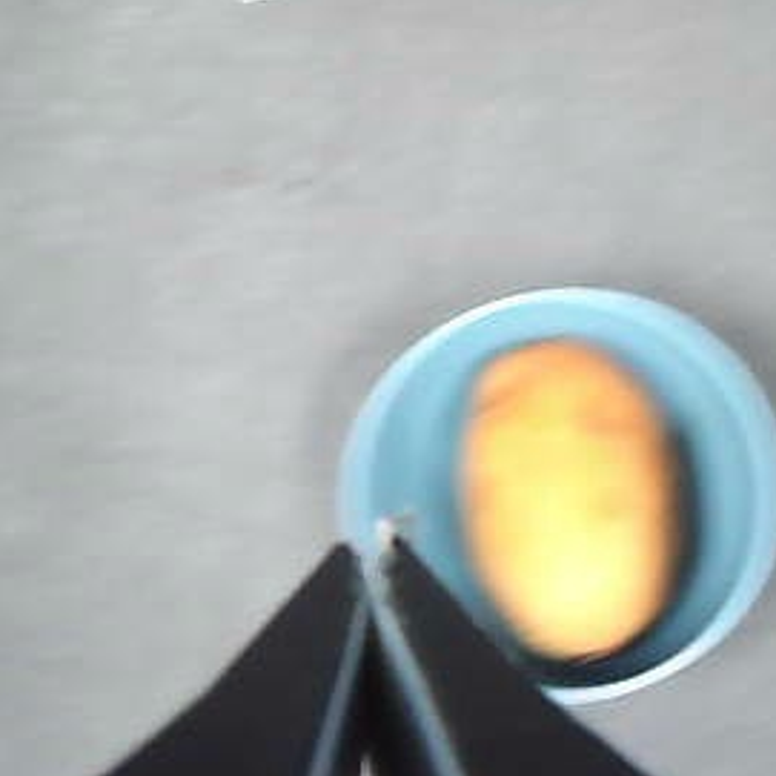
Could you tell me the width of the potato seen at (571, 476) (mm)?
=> About 62 mm, judging by the image.
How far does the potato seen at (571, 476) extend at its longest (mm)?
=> It measures roughly 90 mm.
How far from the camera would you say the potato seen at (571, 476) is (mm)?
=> Estimated at 353 mm.
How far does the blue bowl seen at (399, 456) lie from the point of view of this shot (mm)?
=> Roughly 394 mm from the viewpoint.
